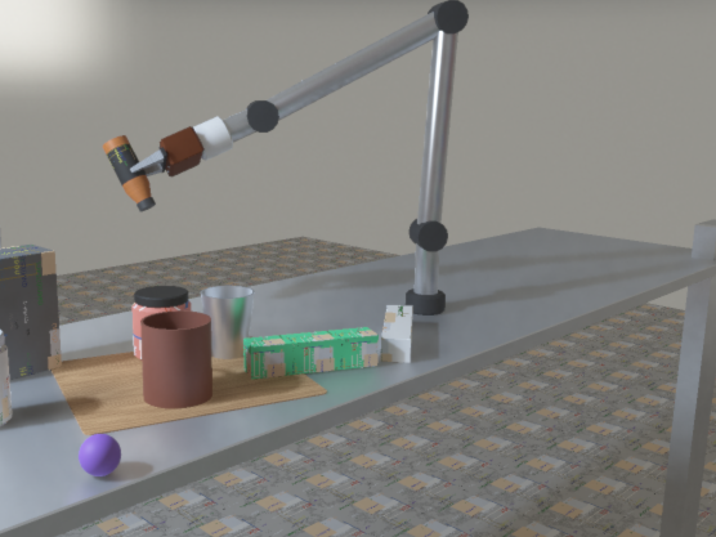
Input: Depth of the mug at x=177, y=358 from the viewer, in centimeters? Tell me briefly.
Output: Somewhere near 96 centimetres.
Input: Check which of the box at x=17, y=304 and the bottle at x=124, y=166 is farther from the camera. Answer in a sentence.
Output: The bottle, it's more distant.
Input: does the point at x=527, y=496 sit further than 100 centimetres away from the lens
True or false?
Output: True.
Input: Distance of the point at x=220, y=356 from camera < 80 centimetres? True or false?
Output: False.
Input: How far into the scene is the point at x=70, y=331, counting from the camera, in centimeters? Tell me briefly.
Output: About 128 centimetres from the camera.
